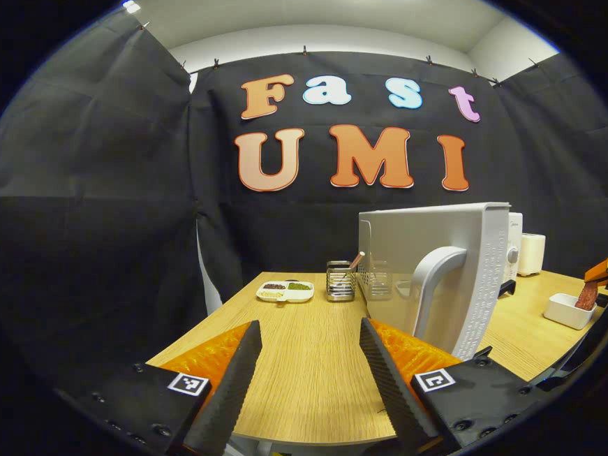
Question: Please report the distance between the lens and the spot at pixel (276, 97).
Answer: Approximately 92.9 cm.

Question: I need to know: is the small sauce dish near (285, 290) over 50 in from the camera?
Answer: No.

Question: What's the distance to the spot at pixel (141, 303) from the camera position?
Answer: Approximately 61.7 cm.

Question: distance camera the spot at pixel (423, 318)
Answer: Approximately 12.4 cm.

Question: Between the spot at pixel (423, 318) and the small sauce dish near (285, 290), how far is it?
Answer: Approximately 52.3 cm.

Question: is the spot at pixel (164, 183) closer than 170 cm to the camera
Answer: Yes.

